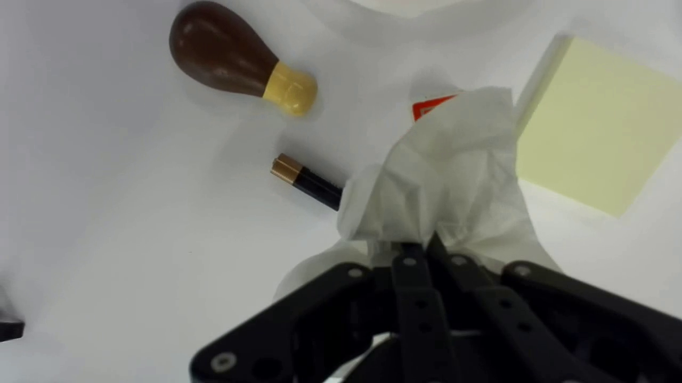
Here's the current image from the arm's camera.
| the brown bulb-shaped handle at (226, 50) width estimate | 0.036 m |
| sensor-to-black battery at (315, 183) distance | 0.233 m |
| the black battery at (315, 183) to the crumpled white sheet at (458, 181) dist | 0.104 m |
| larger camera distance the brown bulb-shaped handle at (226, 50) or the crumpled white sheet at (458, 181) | the brown bulb-shaped handle |
